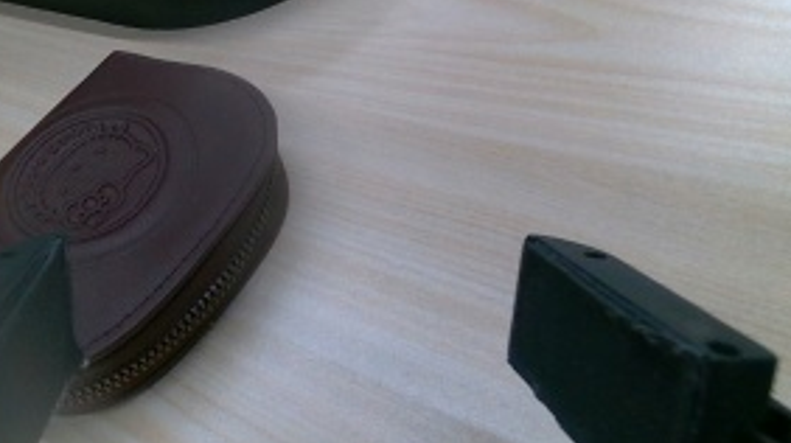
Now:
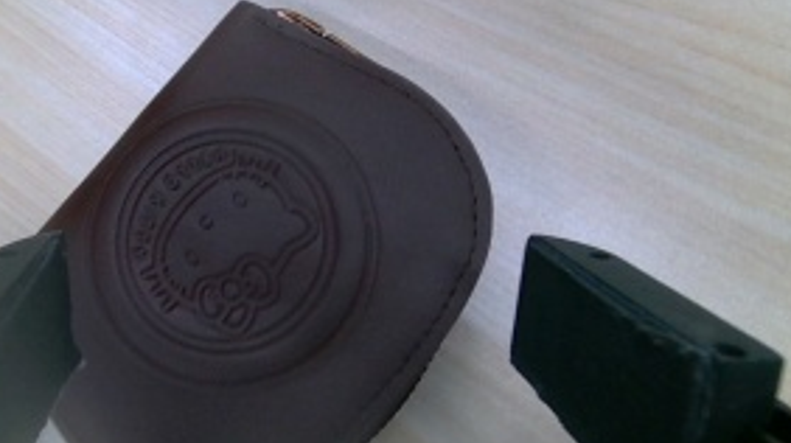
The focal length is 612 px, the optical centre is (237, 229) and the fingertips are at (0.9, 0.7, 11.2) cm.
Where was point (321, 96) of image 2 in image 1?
[160, 85]
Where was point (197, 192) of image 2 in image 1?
[70, 151]
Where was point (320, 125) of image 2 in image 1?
[159, 99]
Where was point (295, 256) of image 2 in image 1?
[138, 174]
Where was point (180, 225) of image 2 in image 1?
[56, 174]
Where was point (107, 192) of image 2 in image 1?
[2, 172]
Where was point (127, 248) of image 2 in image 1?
[15, 197]
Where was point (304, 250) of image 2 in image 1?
[144, 169]
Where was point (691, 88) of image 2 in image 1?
[439, 72]
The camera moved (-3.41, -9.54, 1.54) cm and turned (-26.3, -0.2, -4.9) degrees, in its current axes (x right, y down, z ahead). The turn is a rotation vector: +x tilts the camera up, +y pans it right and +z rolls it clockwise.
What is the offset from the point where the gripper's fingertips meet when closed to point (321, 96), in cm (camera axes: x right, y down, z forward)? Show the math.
Same point in image 1: (160, 85)
Lens distortion: small
Corrected for the turn = (160, 85) rotated by (26.3, 0.2, 4.9) degrees = (172, -284)
Shift in y = -284 − 96 = -380 px
Pixels from centre = -284 − 229 = -513 px
Depth = (focal length × move down − pixels from centre × move ahead) ÷ shift = (612 × (-9.54) − (-513) × 1.54) ÷ (-380) = (-5838.48 − (-790.02)) ÷ (-380) = -5048.46 ÷ (-380) = 13.3 cm
Right of the camera = (x − centre x) × depth ÷ focal length = (321 − 237) × 13.3 ÷ 612 = 1.8 cm
Down from the camera = (y − centre y) × depth ÷ focal length = (96 − 229) × 13.3 ÷ 612 = -2.9 cm
From the fingertips = (right, down, depth) − fingertips = (1.8, -2.9, 13.3) − (0.9, 0.7, 11.2) = (0.9, -3.6, 2.1) cm
Would closing now pinch that exact spot? no
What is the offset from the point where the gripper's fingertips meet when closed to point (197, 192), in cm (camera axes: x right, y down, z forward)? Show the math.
Same point in image 1: (70, 151)
Lens distortion: small
Corrected for the turn = (70, 151) rotated by (26.3, 0.2, 4.9) degrees = (62, -195)
Shift in y = -195 − 192 = -387 px
Pixels from centre = -195 − 229 = -424 px
Depth = (focal length × move down − pixels from centre × move ahead) ÷ shift = (612 × (-9.54) − (-424) × 1.54) ÷ (-387) = (-5838.48 − (-652.96)) ÷ (-387) = -5185.52 ÷ (-387) = 13.4 cm
Right of the camera = (x − centre x) × depth ÷ focal length = (197 − 237) × 13.4 ÷ 612 = -0.9 cm
Down from the camera = (y − centre y) × depth ÷ focal length = (192 − 229) × 13.4 ÷ 612 = -0.8 cm
From the fingertips = (right, down, depth) − fingertips = (-0.9, -0.8, 13.4) − (0.9, 0.7, 11.2) = (-1.8, -1.5, 2.2) cm
Would closing now pinch that exact spot? no
